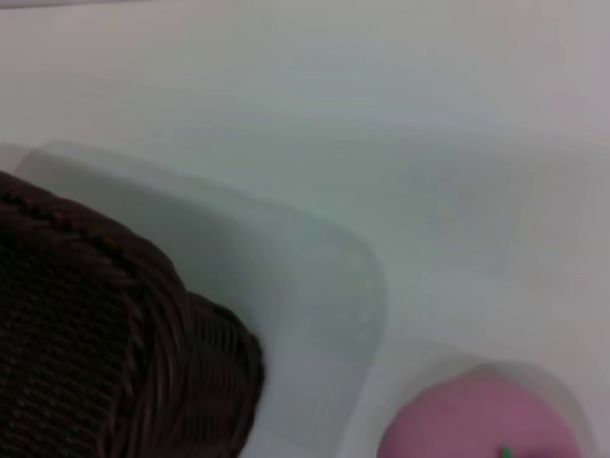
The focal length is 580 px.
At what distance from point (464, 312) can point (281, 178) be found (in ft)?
0.404

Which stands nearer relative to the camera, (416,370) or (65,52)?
(416,370)

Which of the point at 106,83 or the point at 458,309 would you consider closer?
the point at 458,309

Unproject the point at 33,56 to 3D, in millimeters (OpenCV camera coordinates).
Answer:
(-215, -134, 451)

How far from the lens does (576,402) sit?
229 mm

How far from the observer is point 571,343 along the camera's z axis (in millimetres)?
236

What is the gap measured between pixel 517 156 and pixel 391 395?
0.403ft

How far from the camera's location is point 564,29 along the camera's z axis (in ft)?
0.905

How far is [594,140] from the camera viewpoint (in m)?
0.255

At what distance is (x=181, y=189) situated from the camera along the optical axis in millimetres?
348

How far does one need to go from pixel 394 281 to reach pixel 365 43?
0.448 feet

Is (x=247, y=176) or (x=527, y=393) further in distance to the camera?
(x=247, y=176)

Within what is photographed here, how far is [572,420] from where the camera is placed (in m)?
0.228

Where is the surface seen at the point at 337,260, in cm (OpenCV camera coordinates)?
(1.3, 1.5, 29.0)

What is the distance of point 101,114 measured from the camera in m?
0.398

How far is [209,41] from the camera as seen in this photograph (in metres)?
0.374

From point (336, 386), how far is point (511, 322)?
0.276 feet

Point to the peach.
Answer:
[477,425]
